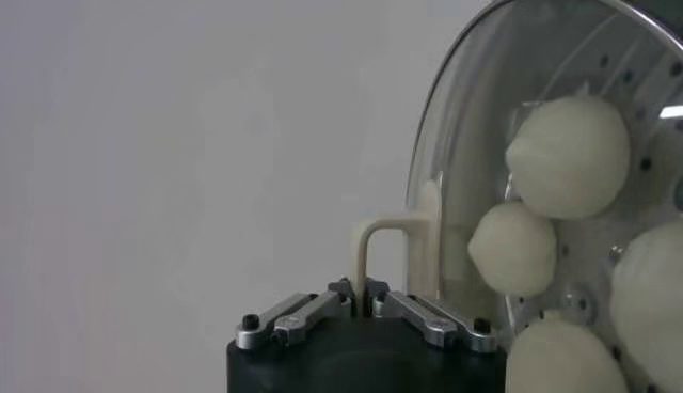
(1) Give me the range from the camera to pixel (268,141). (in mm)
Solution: 508 mm
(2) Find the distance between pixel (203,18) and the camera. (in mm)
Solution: 479 mm
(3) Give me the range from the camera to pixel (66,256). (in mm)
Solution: 521 mm
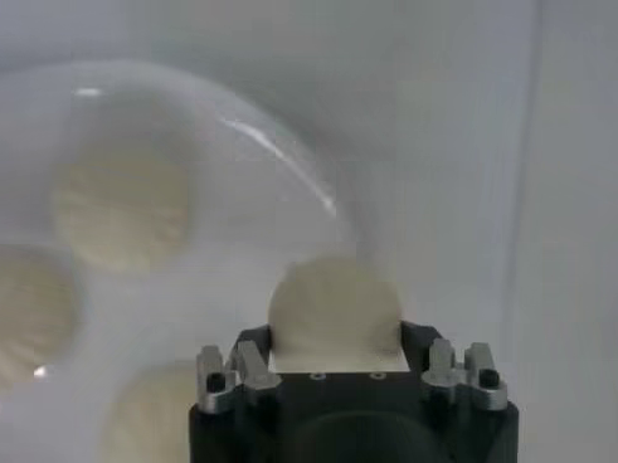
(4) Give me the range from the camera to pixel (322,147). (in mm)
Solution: 329 mm
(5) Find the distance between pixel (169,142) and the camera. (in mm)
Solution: 275 mm
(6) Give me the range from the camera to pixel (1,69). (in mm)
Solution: 255 mm
